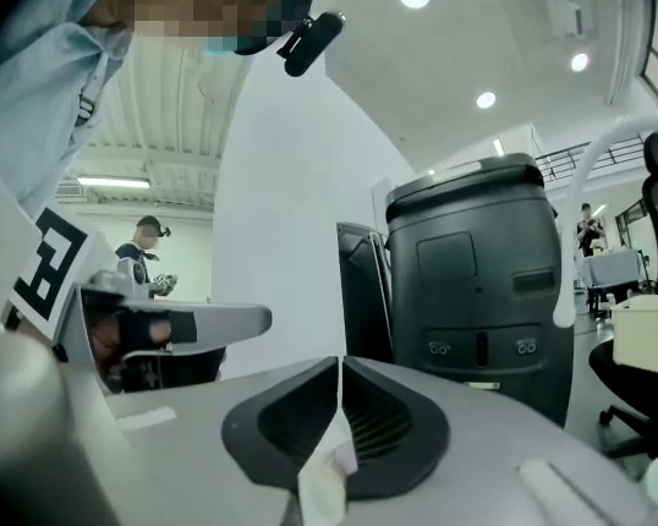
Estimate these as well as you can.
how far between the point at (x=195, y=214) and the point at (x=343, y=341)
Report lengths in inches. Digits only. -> 157.7
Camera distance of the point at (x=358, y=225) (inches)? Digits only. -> 35.0
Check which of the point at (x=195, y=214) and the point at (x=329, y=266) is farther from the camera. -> point at (x=195, y=214)
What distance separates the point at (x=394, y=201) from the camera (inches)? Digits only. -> 20.1
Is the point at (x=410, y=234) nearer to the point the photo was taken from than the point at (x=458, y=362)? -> no
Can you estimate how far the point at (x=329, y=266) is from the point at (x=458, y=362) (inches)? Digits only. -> 16.3
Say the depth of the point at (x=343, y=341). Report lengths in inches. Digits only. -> 13.8
